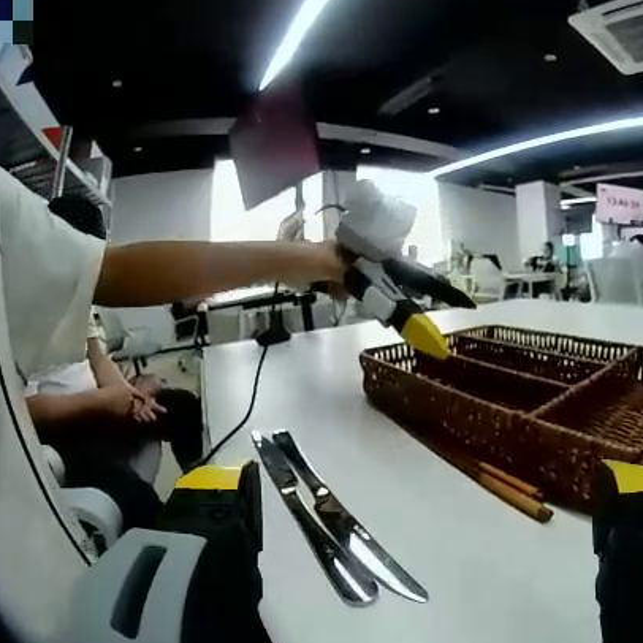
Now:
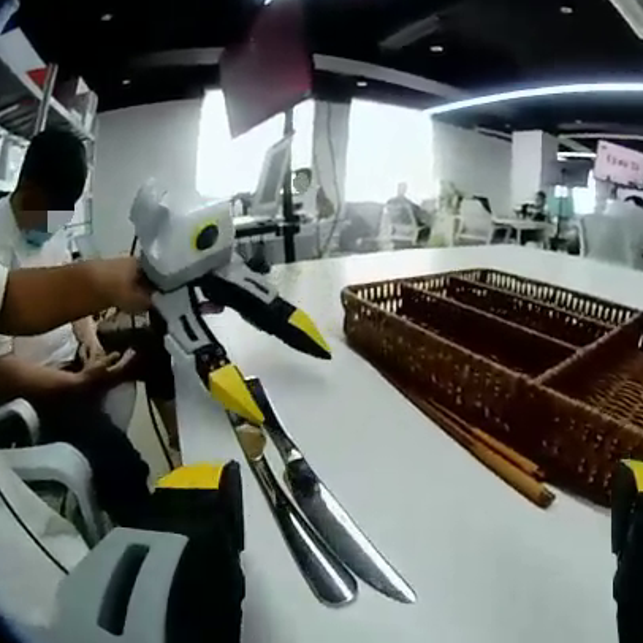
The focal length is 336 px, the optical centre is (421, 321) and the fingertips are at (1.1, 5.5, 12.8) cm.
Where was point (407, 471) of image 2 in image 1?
[422, 500]
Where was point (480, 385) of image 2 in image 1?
[484, 425]
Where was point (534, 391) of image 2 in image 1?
[528, 424]
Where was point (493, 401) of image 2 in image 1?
[496, 438]
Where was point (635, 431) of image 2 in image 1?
[615, 446]
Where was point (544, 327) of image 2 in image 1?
[544, 371]
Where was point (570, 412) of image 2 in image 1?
[557, 438]
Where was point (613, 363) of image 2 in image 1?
[614, 397]
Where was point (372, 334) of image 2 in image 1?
[389, 391]
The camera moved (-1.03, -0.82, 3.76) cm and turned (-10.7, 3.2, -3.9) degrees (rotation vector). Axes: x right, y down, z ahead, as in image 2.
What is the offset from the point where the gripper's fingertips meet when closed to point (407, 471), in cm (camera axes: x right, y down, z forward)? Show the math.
In image 1: (422, 500)
Lens distortion: too large to triangulate
Estimated depth ≈ 18.5 cm
Right of the camera ≈ -0.8 cm
Down from the camera ≈ 8.9 cm
Offset = (right, down, depth) − fingertips = (-0.8, 8.9, 18.5) − (1.1, 5.5, 12.8) = (-1.9, 3.4, 5.7) cm
Is that point where the fingertips would close? no
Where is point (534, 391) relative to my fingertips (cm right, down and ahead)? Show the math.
In image 1: (528, 424)
Lens distortion: small
Without the rotation = (528, 424) rotated by (10.7, -3.2, 3.9) degrees = (499, 363)
Disparity in x = 499 − 534 = -35 px
Pixels from centre = 499 − 421 = 78 px
Depth = (focal length × move right − pixels from centre × move ahead) ÷ disparity = (336 × (-1.03) − 78 × 3.76) ÷ (-35) = (-346.08 − 293.28) ÷ (-35) = -639.36 ÷ (-35) = 18.3 cm
Right of the camera ≈ 6.5 cm
Down from the camera ≈ 4.1 cm
Offset = (right, down, depth) − fingertips = (6.5, 4.1, 18.3) − (1.1, 5.5, 12.8) = (5.4, -1.4, 5.5) cm
Is that point where the fingertips would close? no
